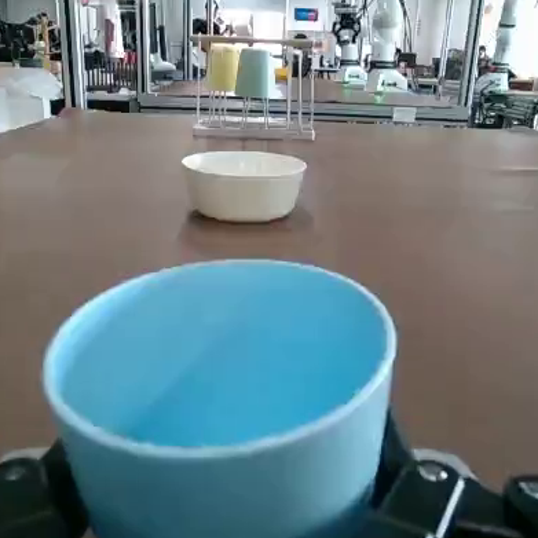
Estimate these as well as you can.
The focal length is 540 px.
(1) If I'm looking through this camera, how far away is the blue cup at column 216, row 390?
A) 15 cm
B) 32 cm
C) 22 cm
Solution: A
